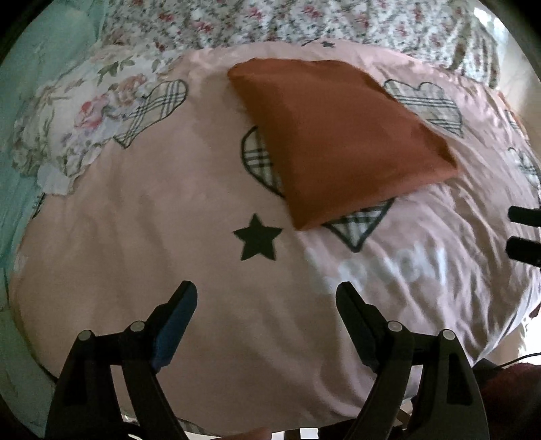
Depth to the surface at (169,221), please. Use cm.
20.3
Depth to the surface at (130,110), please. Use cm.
32.9
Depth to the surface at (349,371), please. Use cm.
12.8
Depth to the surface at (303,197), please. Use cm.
18.0
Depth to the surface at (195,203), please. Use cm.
21.2
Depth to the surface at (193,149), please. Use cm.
25.3
